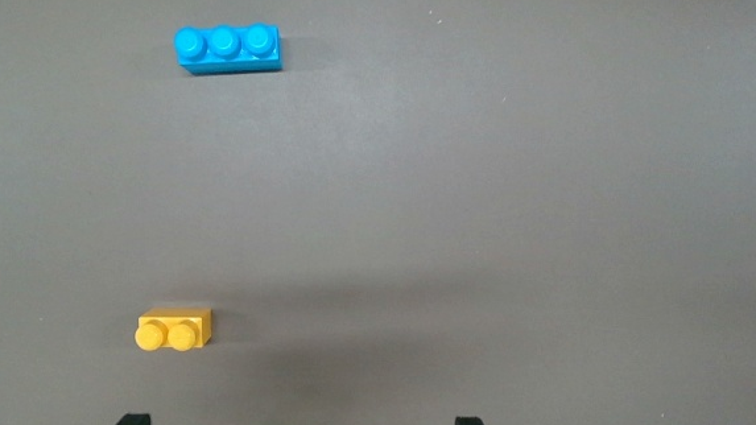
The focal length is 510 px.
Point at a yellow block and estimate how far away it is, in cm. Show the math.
Position in the image: (180, 327)
Edges: (137, 329), (210, 329)
Apparent size = 210 − 137 = 73 px
Actual size ≈ 6.8 cm
Distance from the camera = focal length × actual size ÷ apparent size = 510 × 6.8 ÷ 73 = 47.5 cm
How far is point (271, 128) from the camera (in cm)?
52.1
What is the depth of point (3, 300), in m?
0.54
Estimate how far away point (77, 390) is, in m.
0.55
